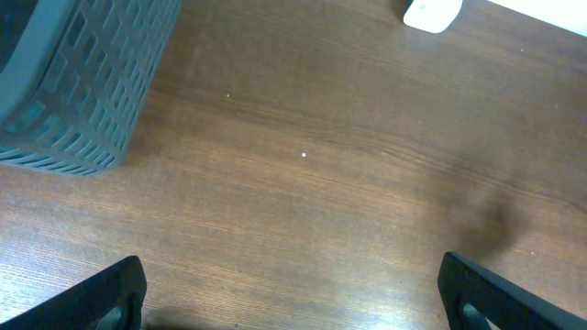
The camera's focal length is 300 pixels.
Kindly provide the distance between the surface at (259,276) and the surface at (335,188). Report lengths in cm. A rough figure will do. Spell it out.
Seventeen centimetres
How far from the surface at (516,124) is the surface at (553,60), in cm? A rough figure will do. Spell it out.
Twenty centimetres
Check whether the distance from the camera to the surface at (22,137) is below 10 centimetres. Answer yes or no.
No
Assess if the surface at (259,276) is at a larger distance from the camera than the surface at (553,60). Answer yes or no.
No
From where this photo was taken, how far away is the surface at (505,272), in cm? A rough figure will do. Spell it out.
Fifty centimetres
Which of the surface at (516,124) and the surface at (335,188) is at the front, depth-wise?
The surface at (335,188)
Could you estimate how far the surface at (144,52) is from the camera, in cm? A rough figure will do. Spell it out.
Thirty-eight centimetres
